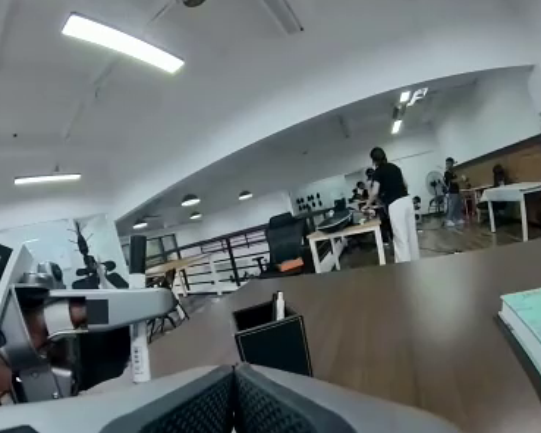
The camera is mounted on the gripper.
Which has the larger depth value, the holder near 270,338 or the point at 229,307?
point at 229,307
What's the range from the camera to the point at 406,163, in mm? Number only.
5552
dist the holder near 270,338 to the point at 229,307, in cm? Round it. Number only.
49
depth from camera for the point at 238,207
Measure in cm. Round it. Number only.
550
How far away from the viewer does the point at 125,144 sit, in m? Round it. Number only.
4.25
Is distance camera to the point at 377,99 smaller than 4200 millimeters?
yes
